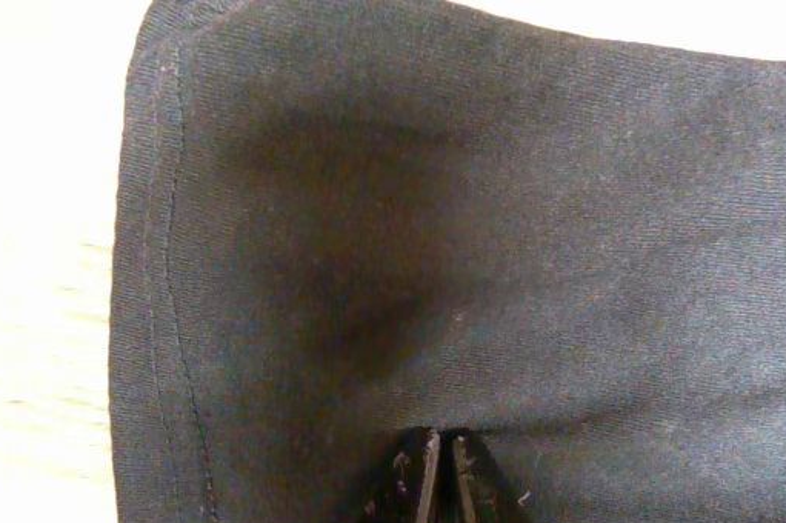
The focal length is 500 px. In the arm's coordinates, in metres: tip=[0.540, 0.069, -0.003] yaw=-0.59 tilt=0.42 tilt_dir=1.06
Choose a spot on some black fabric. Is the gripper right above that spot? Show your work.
Black fabric: at (569, 231)
Where the gripper would land: (443, 446)
Gap right in the image ≈ 0.024 m
Gap up in the image ≈ 0.043 m
Image right, in the arm's axes = (cos(yaw), sin(yaw)) = (cos(-0.59), sin(-0.59)) = (0.831, -0.556)
Image up, in the arm's axes = (-sin(yaw), cos(yaw)) = (0.556, 0.831)
Move = gap right · image right + gap up · image up = 0.024 · (0.831, -0.556) + 0.043 · (0.556, 0.831) = (0.044, 0.022) m
Target = tip + move = (0.540, 0.069) + (0.044, 0.022) = (0.584, 0.091) m
Length of the move = √(0.044² + 0.022²) = 0.049 m
Lined up (within 0.02 m)? 0.049 ≥ 0.02, so no
